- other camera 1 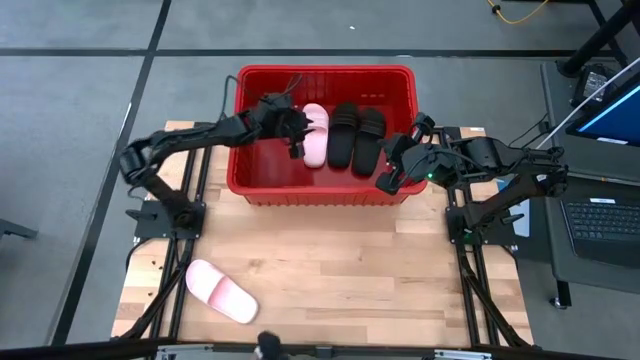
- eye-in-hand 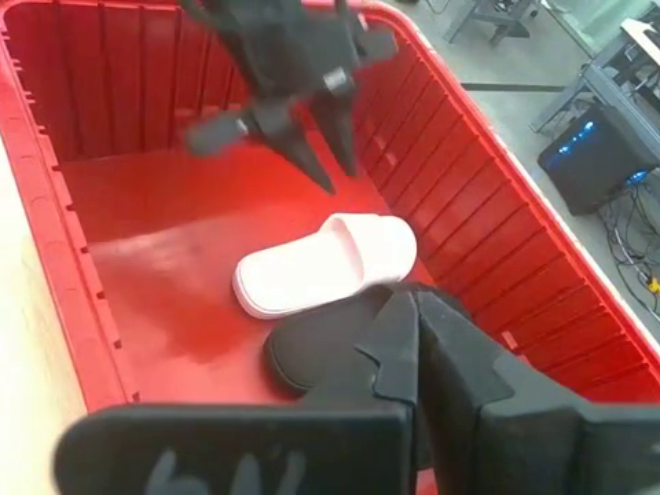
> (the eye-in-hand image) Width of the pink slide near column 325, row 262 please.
3.4 inches
